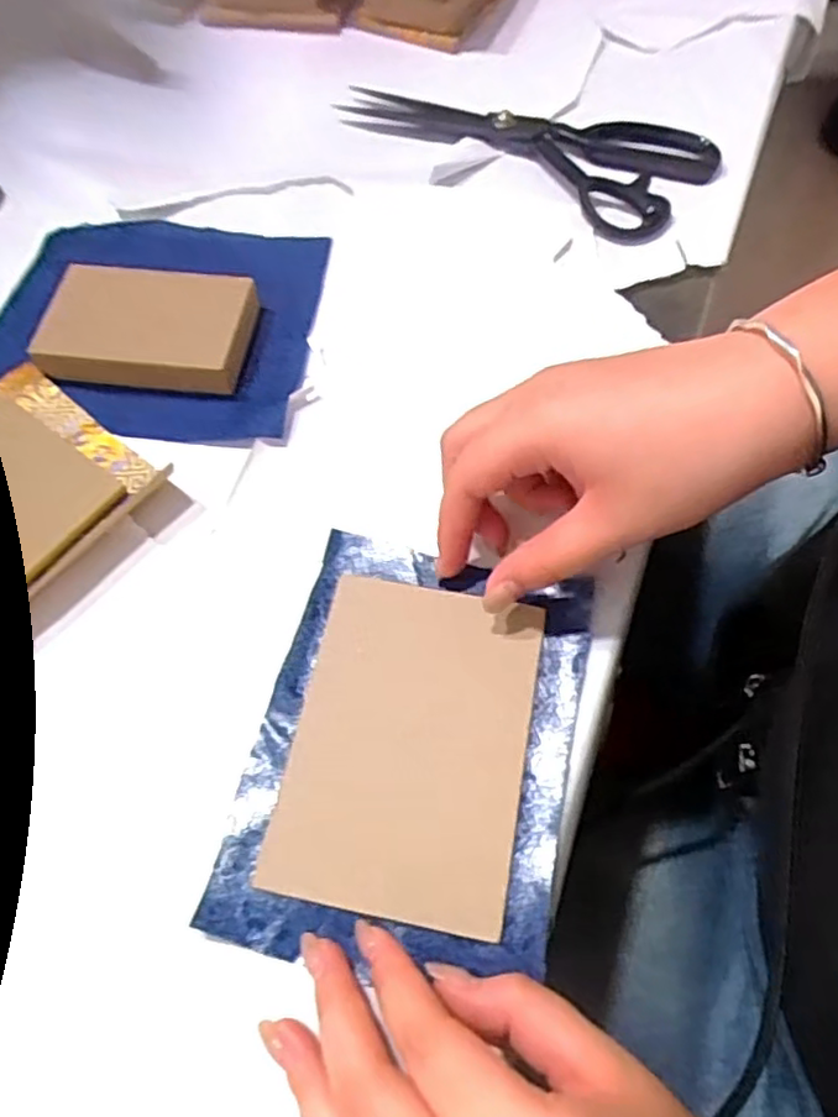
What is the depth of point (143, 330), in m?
0.40
